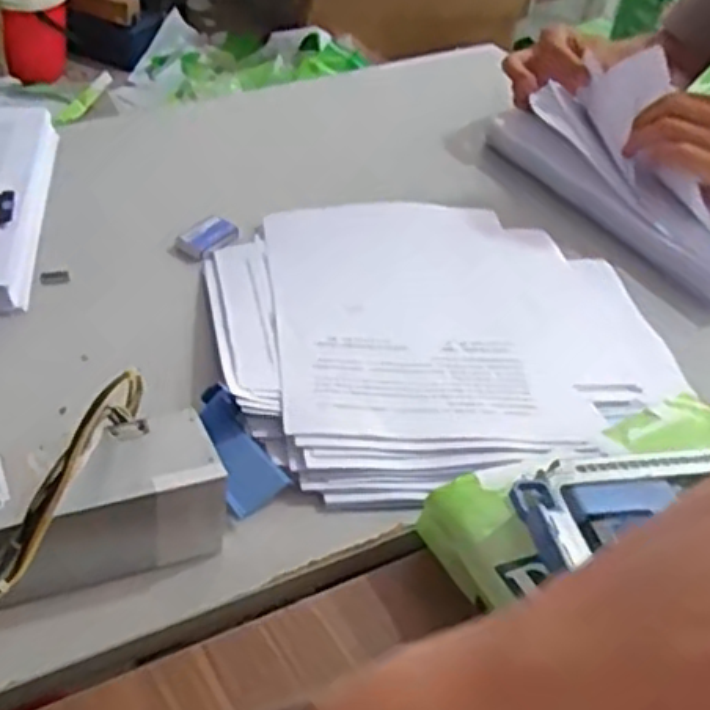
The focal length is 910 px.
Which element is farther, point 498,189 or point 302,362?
point 498,189

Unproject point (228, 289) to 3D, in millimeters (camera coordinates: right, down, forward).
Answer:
(-107, -54, 760)

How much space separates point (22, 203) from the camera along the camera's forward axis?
0.79 meters

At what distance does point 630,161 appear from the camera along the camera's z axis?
36.28 inches

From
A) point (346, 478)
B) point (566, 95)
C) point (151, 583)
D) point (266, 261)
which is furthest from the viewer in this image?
point (566, 95)

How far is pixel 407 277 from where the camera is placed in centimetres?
76.5

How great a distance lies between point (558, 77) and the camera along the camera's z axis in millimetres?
1047

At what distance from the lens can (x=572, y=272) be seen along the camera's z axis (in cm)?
83.8

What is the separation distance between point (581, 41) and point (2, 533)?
2.616ft

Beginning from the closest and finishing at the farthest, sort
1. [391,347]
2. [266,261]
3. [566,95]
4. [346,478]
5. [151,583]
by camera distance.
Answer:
[151,583] < [346,478] < [391,347] < [266,261] < [566,95]

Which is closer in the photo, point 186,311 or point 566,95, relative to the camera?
point 186,311

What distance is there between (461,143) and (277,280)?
1.217ft

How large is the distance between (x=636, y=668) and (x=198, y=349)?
552 mm

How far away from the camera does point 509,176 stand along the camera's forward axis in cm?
102.9

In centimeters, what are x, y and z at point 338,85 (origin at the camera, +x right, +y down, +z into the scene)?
(-2.5, -30.3, 107.7)

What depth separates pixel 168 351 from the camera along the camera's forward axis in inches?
27.17

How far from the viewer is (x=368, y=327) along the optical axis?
0.72 meters

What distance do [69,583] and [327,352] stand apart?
260mm

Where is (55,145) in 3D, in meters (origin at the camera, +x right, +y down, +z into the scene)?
(-0.306, -0.214, 0.915)

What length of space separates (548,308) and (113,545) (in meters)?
0.41

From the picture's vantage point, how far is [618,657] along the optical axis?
177 mm

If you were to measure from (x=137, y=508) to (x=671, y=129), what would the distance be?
1.963 feet

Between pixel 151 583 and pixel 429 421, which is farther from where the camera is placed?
pixel 429 421
